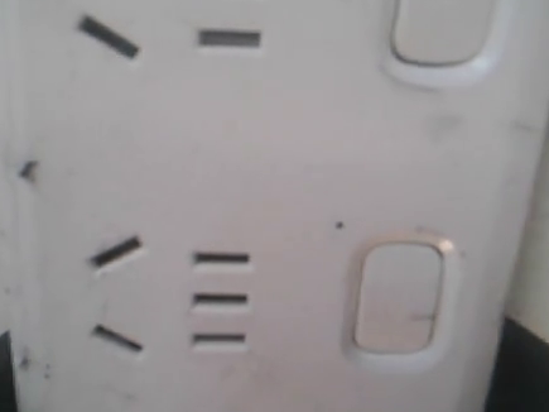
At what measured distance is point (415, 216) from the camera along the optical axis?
7.8cm

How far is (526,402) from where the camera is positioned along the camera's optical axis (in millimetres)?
98

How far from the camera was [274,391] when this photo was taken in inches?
3.40

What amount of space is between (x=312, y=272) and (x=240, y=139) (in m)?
0.020

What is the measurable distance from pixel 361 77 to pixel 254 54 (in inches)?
0.49

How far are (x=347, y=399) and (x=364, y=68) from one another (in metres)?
0.046

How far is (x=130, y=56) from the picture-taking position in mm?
69

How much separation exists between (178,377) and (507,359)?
5.4cm

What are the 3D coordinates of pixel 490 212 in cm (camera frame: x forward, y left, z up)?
(7.8, -2.7, -0.1)

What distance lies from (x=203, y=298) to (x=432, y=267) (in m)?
0.030

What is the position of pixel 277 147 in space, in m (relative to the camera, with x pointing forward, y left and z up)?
(0.074, 0.000, 0.007)

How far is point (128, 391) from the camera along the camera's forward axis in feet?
0.280

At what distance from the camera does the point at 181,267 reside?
3.10 inches

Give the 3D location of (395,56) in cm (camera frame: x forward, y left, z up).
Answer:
(7.0, -1.4, 1.7)

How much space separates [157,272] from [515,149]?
0.152 ft

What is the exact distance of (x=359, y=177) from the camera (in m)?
0.076

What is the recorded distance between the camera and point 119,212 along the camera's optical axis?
2.97 inches

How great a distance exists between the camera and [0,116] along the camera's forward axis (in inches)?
2.80
